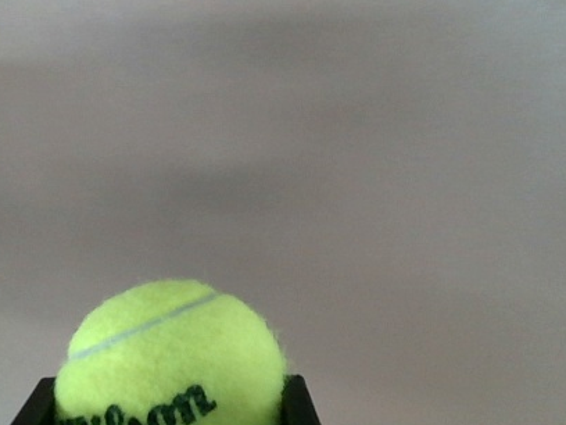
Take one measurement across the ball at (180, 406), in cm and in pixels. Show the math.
True span ≈ 5.7 cm
Edge pixels: (57, 406), (279, 406)
Span in the image = 279 - 57 = 222 px
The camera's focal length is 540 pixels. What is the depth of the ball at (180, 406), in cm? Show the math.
Depth = focal length · true span / span in the image = 540 · 5.7 / 222 = 13.9 cm
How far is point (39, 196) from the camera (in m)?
0.468
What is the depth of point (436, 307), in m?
0.372
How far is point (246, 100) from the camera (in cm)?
37.1
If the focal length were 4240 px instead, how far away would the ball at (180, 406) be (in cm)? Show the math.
Depth = focal length · true span / span in the image = 4240 · 5.7 / 222 = 108.9 cm
